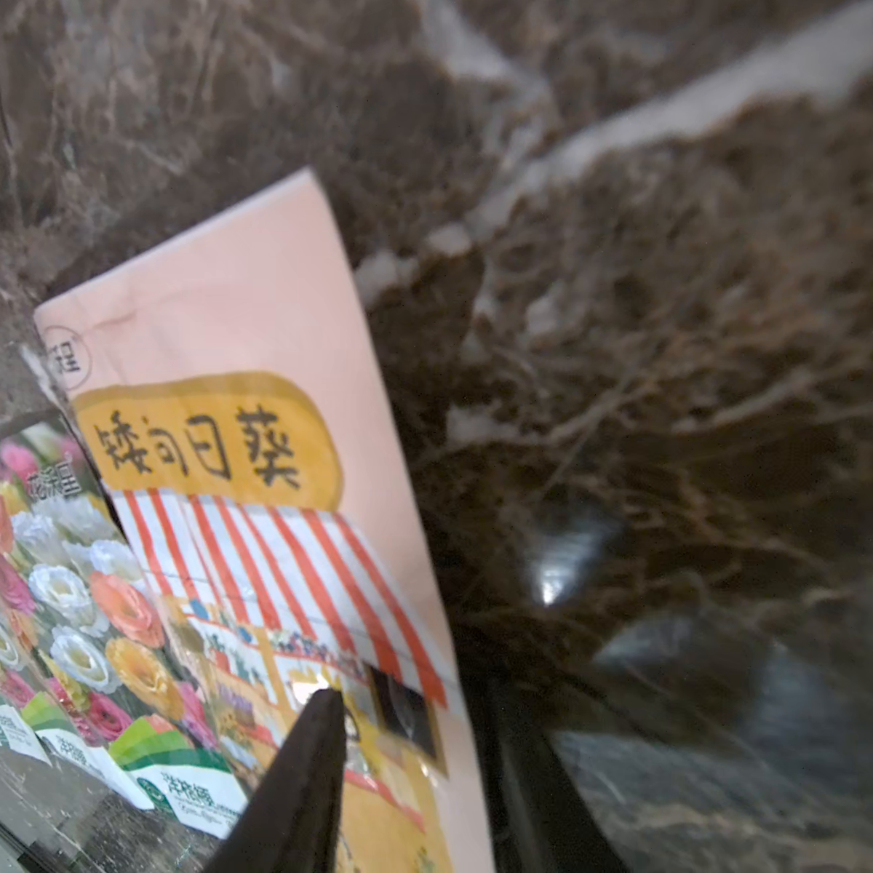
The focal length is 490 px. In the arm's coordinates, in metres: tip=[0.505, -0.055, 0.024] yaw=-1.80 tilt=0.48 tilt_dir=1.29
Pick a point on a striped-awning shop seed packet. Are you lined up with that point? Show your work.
Striped-awning shop seed packet: pixel (209, 350)
Spot straight below the gripper: (423, 697)
Offset right in the picture ≈ -0.047 m
Offset up in the picture ≈ 0.060 m
Picture right, in the arm's axes = (cos(yaw), sin(yaw)) = (cos(-1.80), sin(-1.80)) = (-0.227, -0.974)
Picture up, in the arm's axes = (-sin(yaw), cos(yaw)) = (0.974, -0.227)
Move = offset right × picture right + offset up × picture up = -0.047 × (-0.227, -0.974) + 0.060 × (0.974, -0.227) = (0.069, 0.032) m
Goal = tip + move = (0.505, -0.055) + (0.069, 0.032) = (0.574, -0.023) m
Distance to move = √(0.069² + 0.032²) = 0.076 m
Lined up (within 0.02 m)? 0.076 ≥ 0.02, so no
